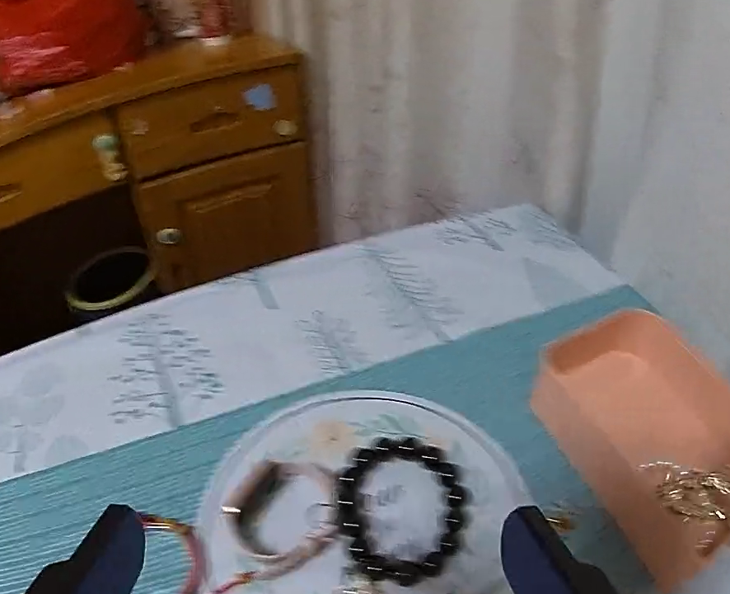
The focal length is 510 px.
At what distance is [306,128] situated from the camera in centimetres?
93.2

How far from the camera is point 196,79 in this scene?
0.781 metres

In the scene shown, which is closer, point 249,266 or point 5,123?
point 5,123

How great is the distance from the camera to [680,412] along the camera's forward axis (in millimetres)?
330

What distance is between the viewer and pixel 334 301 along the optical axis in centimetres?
41.6

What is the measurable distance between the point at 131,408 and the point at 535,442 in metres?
0.283

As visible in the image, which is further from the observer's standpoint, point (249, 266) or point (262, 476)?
point (249, 266)

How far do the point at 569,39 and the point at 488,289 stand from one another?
274mm

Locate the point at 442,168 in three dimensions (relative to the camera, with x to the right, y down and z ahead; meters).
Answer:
(0.113, -0.186, 0.709)

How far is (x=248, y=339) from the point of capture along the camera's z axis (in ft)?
1.255

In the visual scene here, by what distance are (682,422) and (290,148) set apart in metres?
0.819

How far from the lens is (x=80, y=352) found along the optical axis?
0.372m

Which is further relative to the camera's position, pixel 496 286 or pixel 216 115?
pixel 216 115

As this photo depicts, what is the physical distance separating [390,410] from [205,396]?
13.1 centimetres

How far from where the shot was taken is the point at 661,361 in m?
0.351

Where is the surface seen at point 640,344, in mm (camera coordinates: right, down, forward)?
(221, 30, 361)

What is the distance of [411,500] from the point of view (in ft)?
0.927

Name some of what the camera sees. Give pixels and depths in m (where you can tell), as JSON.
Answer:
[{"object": "red bag", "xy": [46, 16], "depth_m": 0.672}, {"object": "pink-strapped watch", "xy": [275, 511], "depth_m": 0.275}, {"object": "white round mat", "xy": [478, 459], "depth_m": 0.305}, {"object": "wooden desk", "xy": [31, 197], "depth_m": 0.743}, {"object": "red cord bracelet", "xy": [175, 574]}, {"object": "black bead bracelet", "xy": [400, 511]}]
